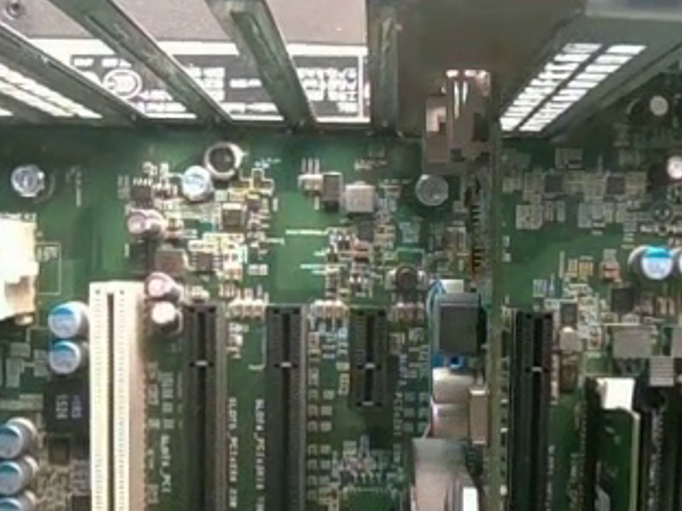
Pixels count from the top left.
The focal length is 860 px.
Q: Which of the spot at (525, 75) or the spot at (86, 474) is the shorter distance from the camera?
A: spot at (525, 75)
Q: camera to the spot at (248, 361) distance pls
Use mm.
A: 219
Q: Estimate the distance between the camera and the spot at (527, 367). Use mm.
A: 210
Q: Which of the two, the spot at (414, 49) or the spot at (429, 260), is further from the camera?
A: spot at (429, 260)
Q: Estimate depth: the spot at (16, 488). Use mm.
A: 215
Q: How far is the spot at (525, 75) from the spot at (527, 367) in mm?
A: 89
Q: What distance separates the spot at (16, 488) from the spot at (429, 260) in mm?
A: 117
